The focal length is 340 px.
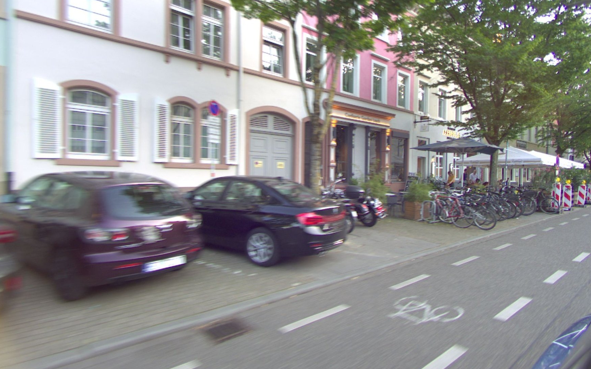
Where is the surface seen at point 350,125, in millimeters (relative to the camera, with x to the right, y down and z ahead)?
(2529, -2619, 15502)

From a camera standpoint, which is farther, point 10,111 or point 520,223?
point 520,223

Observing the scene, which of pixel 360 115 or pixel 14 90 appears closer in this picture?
pixel 14 90

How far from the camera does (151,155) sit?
977cm

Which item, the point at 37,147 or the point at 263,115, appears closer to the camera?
the point at 37,147

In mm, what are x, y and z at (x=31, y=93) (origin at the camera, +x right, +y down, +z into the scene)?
(-6262, -2084, 7885)

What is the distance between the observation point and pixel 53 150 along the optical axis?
8.20 meters

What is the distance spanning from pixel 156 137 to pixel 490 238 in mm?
9445

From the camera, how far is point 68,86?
27.5 ft

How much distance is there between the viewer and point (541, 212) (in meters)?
14.1

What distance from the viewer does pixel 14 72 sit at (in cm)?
764

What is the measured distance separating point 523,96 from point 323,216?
13168mm

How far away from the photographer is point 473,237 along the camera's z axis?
8.53m

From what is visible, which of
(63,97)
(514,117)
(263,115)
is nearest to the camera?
(63,97)

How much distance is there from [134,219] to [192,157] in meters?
7.01

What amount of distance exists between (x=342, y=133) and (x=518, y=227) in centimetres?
799

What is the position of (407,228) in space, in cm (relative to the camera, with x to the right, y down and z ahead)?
(310, 116, 942)

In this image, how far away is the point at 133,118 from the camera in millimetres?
9304

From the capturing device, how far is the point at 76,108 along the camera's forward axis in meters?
8.64

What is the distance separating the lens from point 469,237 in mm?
8510

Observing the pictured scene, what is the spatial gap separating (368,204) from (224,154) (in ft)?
16.5

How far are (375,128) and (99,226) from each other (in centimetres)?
1472

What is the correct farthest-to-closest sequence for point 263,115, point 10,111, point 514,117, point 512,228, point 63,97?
1. point 514,117
2. point 263,115
3. point 512,228
4. point 63,97
5. point 10,111
